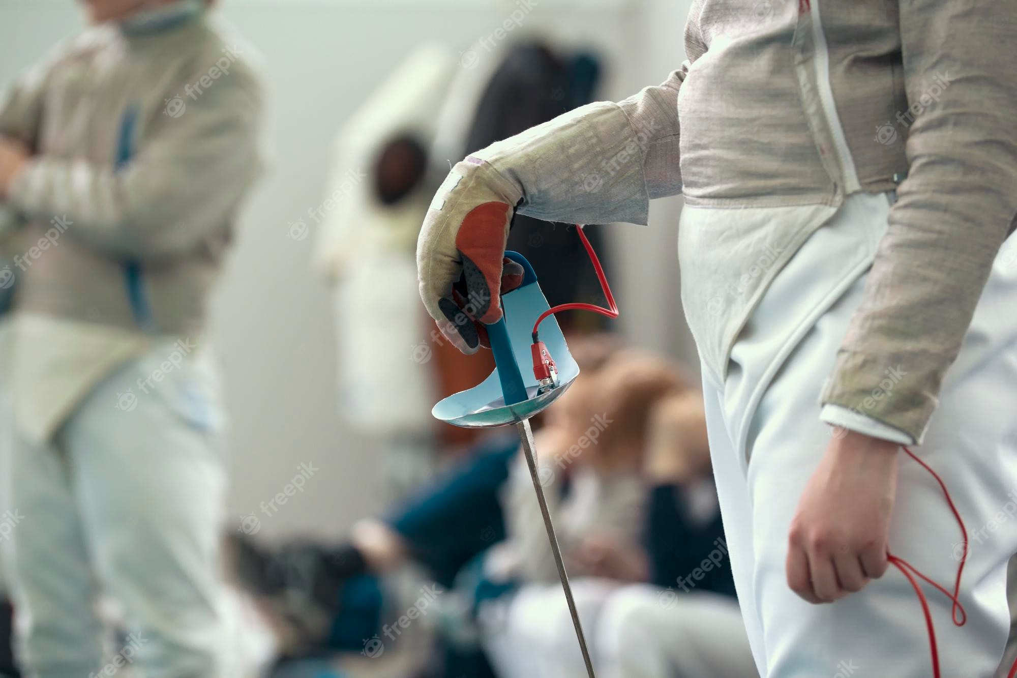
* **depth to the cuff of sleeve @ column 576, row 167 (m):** 1.5
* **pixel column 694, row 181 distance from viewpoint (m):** 1.5
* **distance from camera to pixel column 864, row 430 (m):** 1.3
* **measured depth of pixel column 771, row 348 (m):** 1.4
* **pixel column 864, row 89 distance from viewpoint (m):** 1.4
